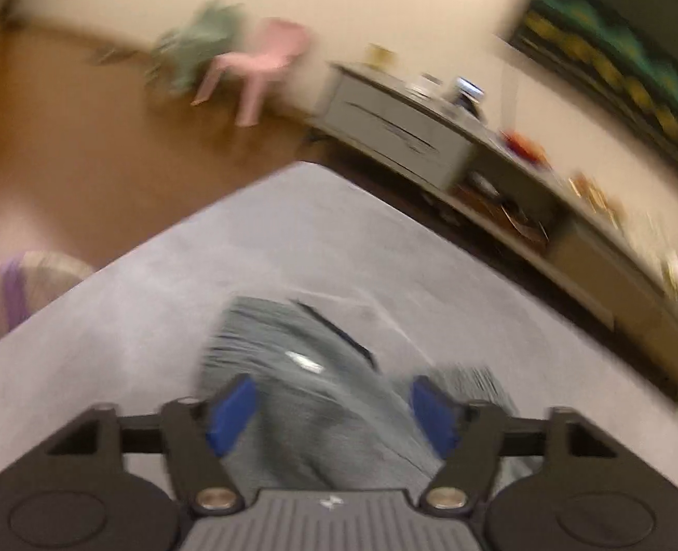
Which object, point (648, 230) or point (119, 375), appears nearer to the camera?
point (119, 375)

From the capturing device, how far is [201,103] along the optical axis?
5.811 ft

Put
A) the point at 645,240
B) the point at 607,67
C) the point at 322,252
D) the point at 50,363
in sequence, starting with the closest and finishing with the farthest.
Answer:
the point at 50,363
the point at 322,252
the point at 607,67
the point at 645,240

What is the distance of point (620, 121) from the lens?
4.157 feet

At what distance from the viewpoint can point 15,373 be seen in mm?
192

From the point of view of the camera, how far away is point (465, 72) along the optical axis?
1510 mm

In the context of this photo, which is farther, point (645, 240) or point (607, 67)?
point (645, 240)

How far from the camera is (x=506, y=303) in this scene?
0.494 meters

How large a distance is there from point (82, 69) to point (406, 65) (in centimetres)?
188.3

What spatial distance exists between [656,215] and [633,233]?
0.183 m

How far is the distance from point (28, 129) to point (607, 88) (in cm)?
240.0

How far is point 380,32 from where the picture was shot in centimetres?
157.1

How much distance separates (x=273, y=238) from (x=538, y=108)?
1574mm

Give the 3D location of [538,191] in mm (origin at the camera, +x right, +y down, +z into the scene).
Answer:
(874, -376, 1508)

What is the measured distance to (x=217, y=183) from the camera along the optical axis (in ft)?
4.217

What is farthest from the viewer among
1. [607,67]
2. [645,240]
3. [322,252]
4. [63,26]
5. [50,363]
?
[63,26]

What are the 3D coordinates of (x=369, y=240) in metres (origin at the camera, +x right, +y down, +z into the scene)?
(0.038, -0.043, 0.478)

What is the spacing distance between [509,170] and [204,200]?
124.7 cm

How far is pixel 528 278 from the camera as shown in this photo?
1.564 metres

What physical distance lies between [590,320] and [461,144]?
1.001 meters

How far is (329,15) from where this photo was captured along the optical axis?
1613 millimetres

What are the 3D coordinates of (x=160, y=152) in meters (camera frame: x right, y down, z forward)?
(-0.679, -0.479, 1.313)

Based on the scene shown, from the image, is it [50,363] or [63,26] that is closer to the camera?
[50,363]
